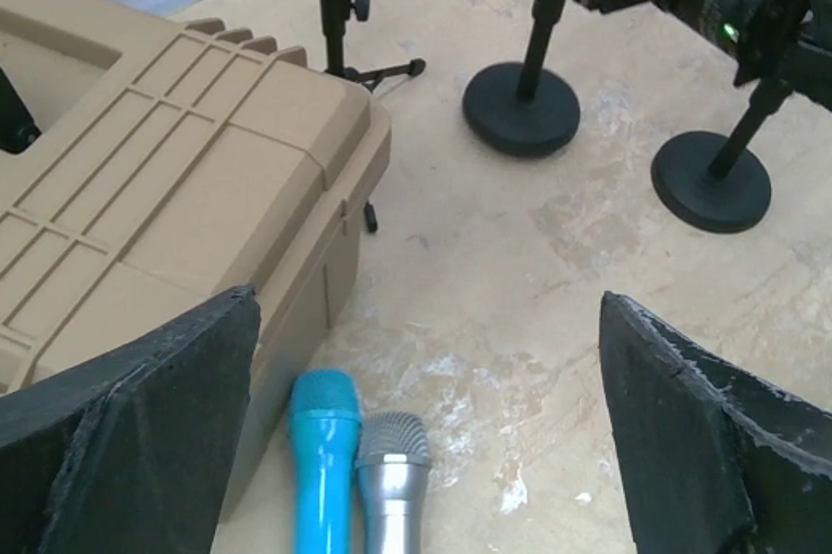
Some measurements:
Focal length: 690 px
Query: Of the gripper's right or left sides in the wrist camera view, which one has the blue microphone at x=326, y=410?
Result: left
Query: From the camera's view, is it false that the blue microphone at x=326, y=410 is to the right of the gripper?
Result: yes
